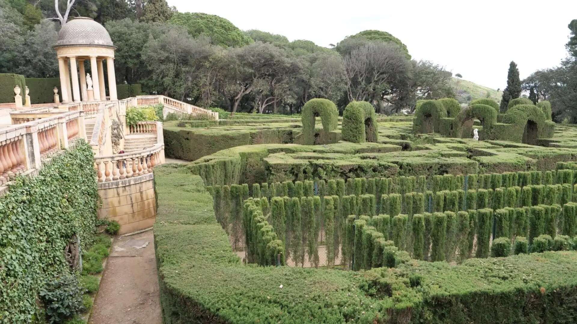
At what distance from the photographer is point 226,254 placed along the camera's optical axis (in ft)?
18.3

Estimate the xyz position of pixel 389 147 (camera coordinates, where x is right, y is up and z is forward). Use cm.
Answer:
(409, 60, 1600)

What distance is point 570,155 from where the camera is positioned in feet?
48.3

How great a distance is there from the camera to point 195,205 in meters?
7.96

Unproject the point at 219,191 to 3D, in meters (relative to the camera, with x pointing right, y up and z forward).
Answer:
(-1.75, -0.75, 10.03)

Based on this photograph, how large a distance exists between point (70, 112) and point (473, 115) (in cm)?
1754

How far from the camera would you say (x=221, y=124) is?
1121 inches

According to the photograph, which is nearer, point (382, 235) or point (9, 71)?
point (382, 235)

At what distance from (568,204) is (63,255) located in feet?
35.1

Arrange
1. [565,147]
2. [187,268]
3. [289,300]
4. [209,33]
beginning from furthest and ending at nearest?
1. [209,33]
2. [565,147]
3. [187,268]
4. [289,300]

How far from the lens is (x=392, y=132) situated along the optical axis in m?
22.2

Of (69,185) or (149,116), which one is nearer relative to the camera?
(69,185)

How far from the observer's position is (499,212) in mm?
8461

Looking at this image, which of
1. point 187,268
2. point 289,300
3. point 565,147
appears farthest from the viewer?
point 565,147

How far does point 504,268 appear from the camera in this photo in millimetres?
5277

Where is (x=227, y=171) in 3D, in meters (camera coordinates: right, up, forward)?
(-1.96, -0.31, 12.77)

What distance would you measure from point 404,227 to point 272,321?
464 cm

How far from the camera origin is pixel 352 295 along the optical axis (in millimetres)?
4480

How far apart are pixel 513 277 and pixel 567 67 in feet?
145

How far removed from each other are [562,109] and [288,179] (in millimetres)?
37241

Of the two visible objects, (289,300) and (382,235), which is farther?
(382,235)

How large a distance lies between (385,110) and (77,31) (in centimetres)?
4103

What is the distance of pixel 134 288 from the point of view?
26.7 ft
